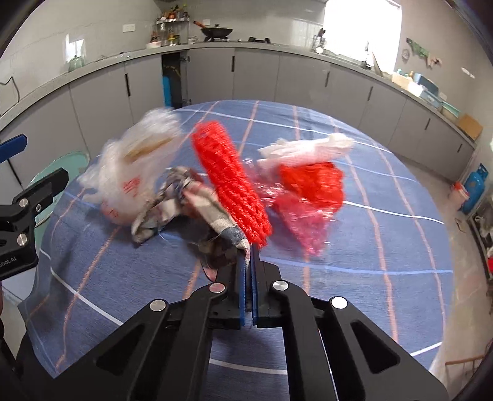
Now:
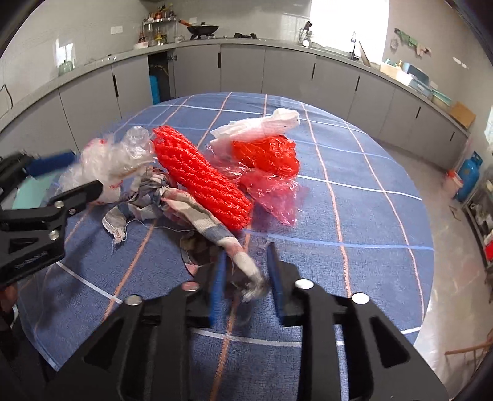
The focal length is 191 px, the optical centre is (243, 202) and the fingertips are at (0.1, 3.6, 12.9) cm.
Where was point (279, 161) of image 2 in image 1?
[326, 195]
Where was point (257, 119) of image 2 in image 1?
[310, 142]
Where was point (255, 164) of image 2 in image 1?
[300, 193]
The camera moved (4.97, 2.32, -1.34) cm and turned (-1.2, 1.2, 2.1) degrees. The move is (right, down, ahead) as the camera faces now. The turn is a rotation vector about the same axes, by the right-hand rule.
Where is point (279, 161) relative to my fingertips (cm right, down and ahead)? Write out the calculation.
Same point in image 1: (326, 195)
Lens distortion: too large to triangulate
Depth: about 18.3 cm
Right of the camera = (x - centre x) * depth / focal length = (279 - 243) * 18.3 / 191 = 3.4 cm
Down from the camera = (y - centre y) * depth / focal length = (161 - 202) * 18.3 / 191 = -3.9 cm
From the fingertips = (right, down, depth) - fingertips = (3.4, -3.9, 18.3) - (0.1, 3.6, 12.9) = (3.3, -7.5, 5.4) cm
Between the fingers? no
